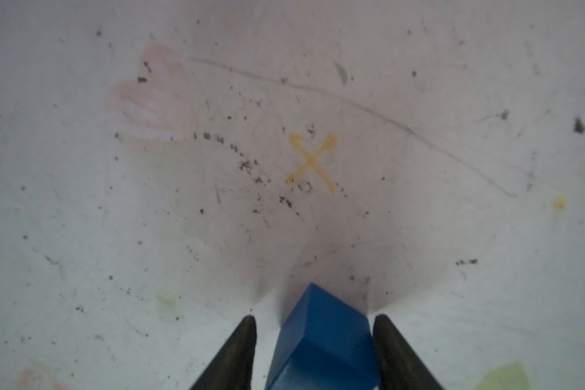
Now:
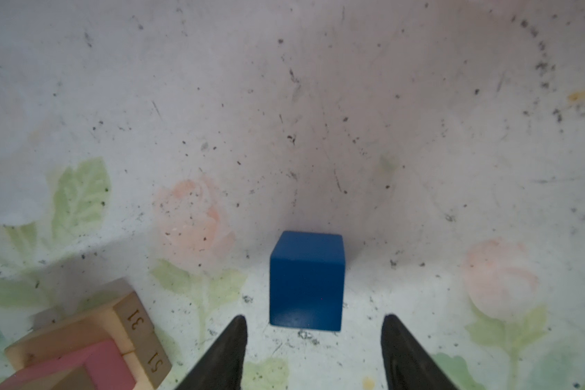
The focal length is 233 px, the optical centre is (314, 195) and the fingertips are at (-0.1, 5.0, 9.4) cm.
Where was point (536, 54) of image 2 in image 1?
[234, 157]
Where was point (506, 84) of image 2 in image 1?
[223, 194]
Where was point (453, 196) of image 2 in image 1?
[236, 306]
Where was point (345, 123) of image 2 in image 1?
[112, 281]
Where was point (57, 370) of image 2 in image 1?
out of view
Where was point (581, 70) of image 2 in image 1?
[282, 153]
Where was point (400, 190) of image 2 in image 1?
[189, 317]
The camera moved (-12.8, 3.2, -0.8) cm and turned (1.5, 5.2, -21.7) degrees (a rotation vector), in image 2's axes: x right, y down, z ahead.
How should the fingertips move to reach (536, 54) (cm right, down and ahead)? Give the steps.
In image 1: (234, 157)
Lens distortion: small
Without the rotation = (234, 157) rotated by (-1.5, -5.2, 21.7) degrees = (230, 130)
Disparity in x = 230 - 536 = -306 px
Pixels from centre = 230 - 314 = -84 px
Depth = (focal length * move right - pixels from centre * move ahead) / disparity = (233 * (-12.8) - (-84) * (-0.8)) / (-306) = (-2982.4 - 67.2) / (-306) = -3049.6 / (-306) = 10.0 cm
Right of the camera ≈ 9.5 cm
Down from the camera ≈ -5.7 cm
From the fingertips = (right, down, depth) - fingertips = (9.5, -5.7, 10.0) - (-0.1, 5.0, 9.4) = (9.6, -10.7, 0.6) cm
Would closing now pinch that exact spot? no
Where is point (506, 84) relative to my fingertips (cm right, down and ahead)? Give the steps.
In image 1: (223, 194)
Lens distortion: small
Without the rotation = (223, 194) rotated by (-1.5, -5.2, 21.7) degrees = (204, 161)
Disparity in x = 204 - 506 = -302 px
Pixels from centre = 204 - 314 = -110 px
Depth = (focal length * move right - pixels from centre * move ahead) / disparity = (233 * (-12.8) - (-110) * (-0.8)) / (-302) = (-2982.4 - 88) / (-302) = -3070.4 / (-302) = 10.2 cm
Right of the camera ≈ 8.4 cm
Down from the camera ≈ -4.6 cm
From the fingertips = (right, down, depth) - fingertips = (8.4, -4.6, 10.2) - (-0.1, 5.0, 9.4) = (8.5, -9.6, 0.8) cm
Would closing now pinch that exact spot? no
